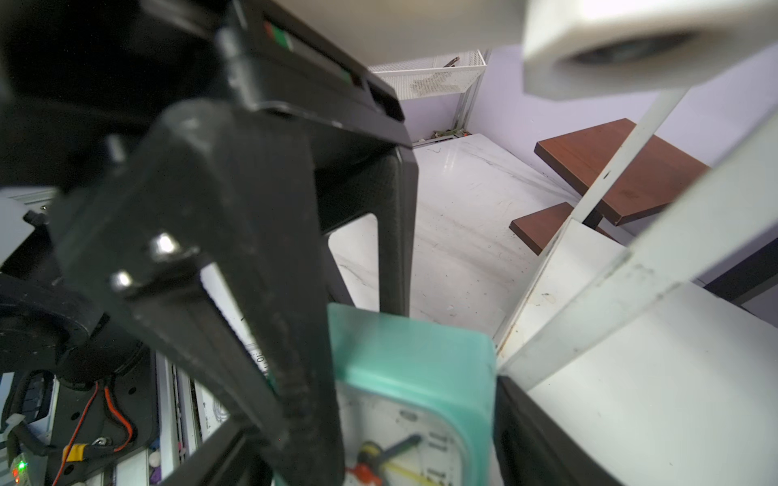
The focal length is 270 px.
To point right at the mint-green alarm clock at (414,370), I need to shift 7mm right and 30mm up.
